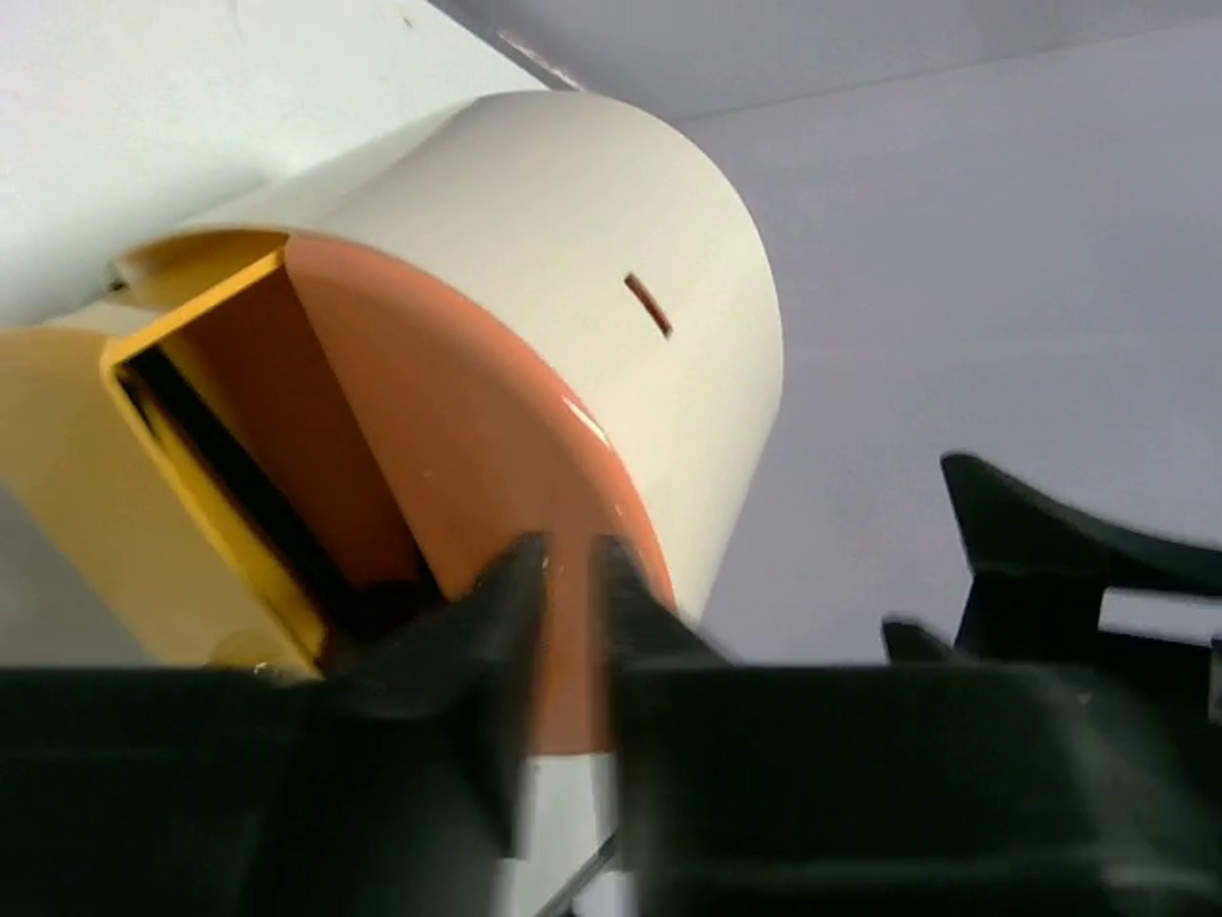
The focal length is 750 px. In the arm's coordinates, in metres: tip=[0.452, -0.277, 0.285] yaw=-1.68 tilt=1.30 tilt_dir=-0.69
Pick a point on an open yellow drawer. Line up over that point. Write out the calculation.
Open yellow drawer: pixel (86, 488)
Where the gripper would land: (242, 538)
Offset right in the picture ≈ -0.026 m
Offset up in the picture ≈ 0.013 m
Picture right, in the arm's axes = (cos(yaw), sin(yaw)) = (cos(-1.68), sin(-1.68)) = (-0.109, -0.994)
Picture up, in the arm's axes = (-sin(yaw), cos(yaw)) = (0.994, -0.109)
Move = offset right * picture right + offset up * picture up = -0.026 * (-0.109, -0.994) + 0.013 * (0.994, -0.109) = (0.016, 0.024) m
Goal = tip + move = (0.452, -0.277) + (0.016, 0.024) = (0.468, -0.253) m
Distance to move = sqrt(0.016^2 + 0.024^2) = 0.029 m
Lined up to begin with (within 0.02 m)? 0.029 >= 0.02, so no
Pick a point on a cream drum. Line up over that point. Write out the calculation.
Cream drum: pixel (573, 211)
Where the gripper would land: (242, 538)
Offset right in the picture ≈ 0.068 m
Offset up in the picture ≈ 0.100 m
Picture right, in the arm's axes = (cos(yaw), sin(yaw)) = (cos(-1.68), sin(-1.68)) = (-0.109, -0.994)
Picture up, in the arm's axes = (-sin(yaw), cos(yaw)) = (0.994, -0.109)
Move = offset right * picture right + offset up * picture up = 0.068 * (-0.109, -0.994) + 0.100 * (0.994, -0.109) = (0.092, -0.078) m
Goal = tip + move = (0.452, -0.277) + (0.092, -0.078) = (0.544, -0.355) m
Distance to move = sqrt(0.092^2 + (-0.078)^2) = 0.121 m
Lined up to begin with (within 0.02 m)? 0.121 >= 0.02, so no
